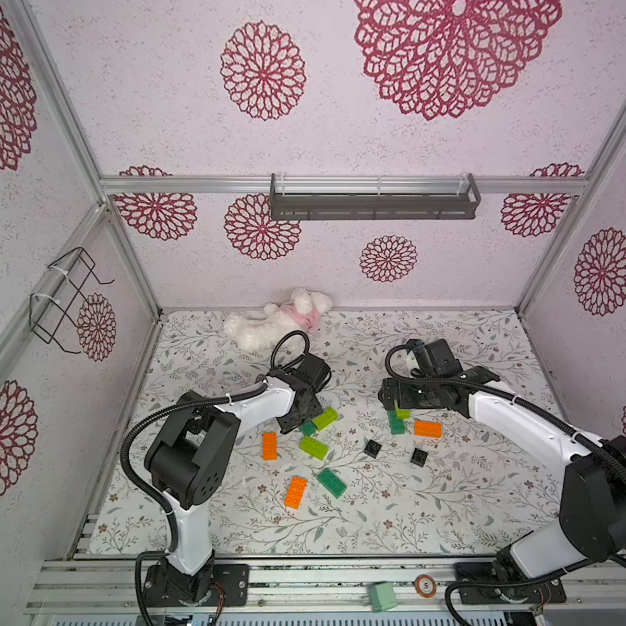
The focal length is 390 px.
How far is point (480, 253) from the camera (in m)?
1.127
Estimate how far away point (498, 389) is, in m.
0.597
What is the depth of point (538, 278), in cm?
116.5
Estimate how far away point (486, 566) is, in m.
0.769
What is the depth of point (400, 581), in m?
0.771
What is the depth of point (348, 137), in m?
0.879
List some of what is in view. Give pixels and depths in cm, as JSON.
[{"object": "dark green lego brick", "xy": [397, 424], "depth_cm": 96.7}, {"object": "dark green lego brick", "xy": [331, 483], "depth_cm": 87.1}, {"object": "orange lego brick", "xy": [293, 497], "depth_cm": 85.1}, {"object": "orange lego brick", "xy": [423, 429], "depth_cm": 95.9}]
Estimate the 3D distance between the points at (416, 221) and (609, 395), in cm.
63.5
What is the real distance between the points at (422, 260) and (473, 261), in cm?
15.0
